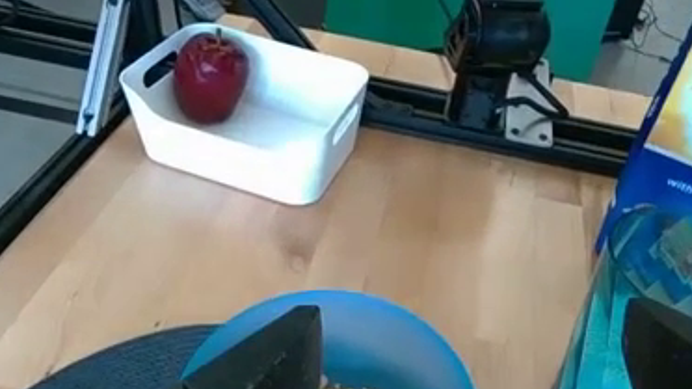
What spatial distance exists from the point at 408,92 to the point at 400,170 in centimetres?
11.0

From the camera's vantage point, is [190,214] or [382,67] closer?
[190,214]

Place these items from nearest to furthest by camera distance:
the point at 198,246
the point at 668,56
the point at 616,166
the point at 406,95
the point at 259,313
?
1. the point at 259,313
2. the point at 198,246
3. the point at 616,166
4. the point at 406,95
5. the point at 668,56

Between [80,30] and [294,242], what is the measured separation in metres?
0.41

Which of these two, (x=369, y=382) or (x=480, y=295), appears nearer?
(x=369, y=382)

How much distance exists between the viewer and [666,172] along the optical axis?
17.73 inches

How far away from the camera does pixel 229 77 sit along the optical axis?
1.935ft

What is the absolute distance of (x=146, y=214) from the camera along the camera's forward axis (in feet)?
1.75

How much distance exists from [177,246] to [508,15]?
356 mm

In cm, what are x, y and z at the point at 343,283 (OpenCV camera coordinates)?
(-0.1, 7.2, 48.5)

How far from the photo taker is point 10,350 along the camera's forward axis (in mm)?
426

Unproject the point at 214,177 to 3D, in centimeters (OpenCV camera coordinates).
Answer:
(-11.8, -1.4, 56.6)

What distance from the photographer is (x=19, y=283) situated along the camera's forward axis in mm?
472

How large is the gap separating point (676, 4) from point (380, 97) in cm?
300.4

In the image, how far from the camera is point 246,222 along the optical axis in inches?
21.02

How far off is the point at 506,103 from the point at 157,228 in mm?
363

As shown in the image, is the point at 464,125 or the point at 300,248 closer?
the point at 300,248

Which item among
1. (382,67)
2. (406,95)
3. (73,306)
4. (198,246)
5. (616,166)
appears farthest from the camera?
(382,67)

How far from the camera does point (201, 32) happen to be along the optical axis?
2.002ft

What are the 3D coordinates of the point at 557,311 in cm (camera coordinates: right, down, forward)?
(17.2, 9.5, 47.2)

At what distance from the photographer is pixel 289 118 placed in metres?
0.63

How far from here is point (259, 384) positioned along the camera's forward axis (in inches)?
2.96

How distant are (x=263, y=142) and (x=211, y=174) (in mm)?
67
